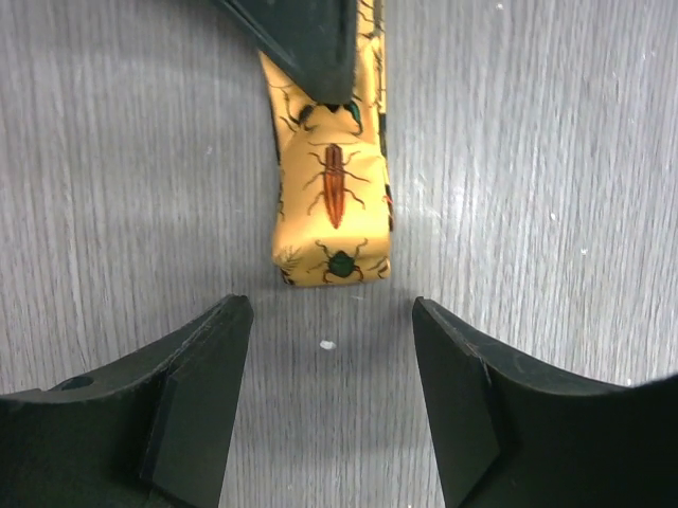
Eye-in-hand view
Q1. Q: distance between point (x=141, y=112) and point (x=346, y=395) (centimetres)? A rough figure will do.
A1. 13 cm

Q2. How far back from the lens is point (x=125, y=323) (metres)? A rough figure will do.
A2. 0.15 m

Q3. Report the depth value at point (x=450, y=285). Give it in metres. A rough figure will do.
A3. 0.16 m

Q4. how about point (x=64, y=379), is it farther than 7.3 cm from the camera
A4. yes

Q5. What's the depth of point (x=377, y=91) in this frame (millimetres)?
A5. 131 mm

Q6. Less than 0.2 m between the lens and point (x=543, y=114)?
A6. yes

